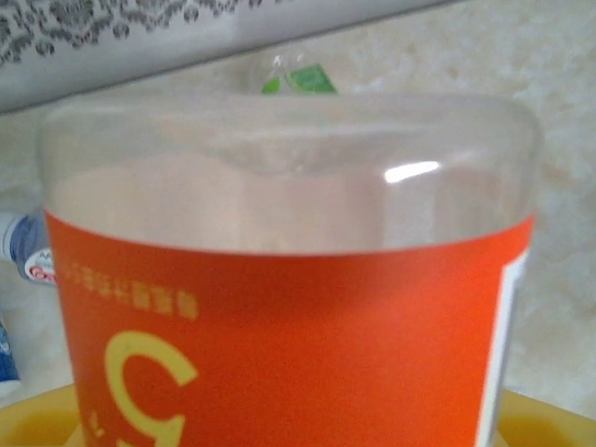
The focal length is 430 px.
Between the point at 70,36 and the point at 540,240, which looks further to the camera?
the point at 540,240

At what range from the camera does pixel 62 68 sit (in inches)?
13.80

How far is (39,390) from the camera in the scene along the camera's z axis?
277 millimetres

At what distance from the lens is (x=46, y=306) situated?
0.298m

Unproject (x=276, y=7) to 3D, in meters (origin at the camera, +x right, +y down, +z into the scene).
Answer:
(-0.020, -0.200, 0.402)

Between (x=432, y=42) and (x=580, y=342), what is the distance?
0.319 m

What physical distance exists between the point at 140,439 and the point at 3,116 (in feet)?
1.270

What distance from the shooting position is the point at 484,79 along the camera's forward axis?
45.1 cm

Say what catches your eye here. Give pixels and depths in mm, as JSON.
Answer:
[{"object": "orange-labelled bottle", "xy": [291, 341], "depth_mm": 47}]

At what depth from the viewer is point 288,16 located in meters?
0.419

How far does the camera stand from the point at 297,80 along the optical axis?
0.337 metres

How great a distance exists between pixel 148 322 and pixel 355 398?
2.5 cm

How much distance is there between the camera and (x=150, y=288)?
1.90 inches

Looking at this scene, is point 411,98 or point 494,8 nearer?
point 411,98

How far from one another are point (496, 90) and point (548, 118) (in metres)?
0.059

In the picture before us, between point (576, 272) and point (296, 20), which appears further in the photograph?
point (296, 20)

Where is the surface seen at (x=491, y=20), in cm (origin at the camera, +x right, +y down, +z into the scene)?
(21.5, -22.6, 48.7)

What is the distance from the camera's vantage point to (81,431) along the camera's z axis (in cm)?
6.2
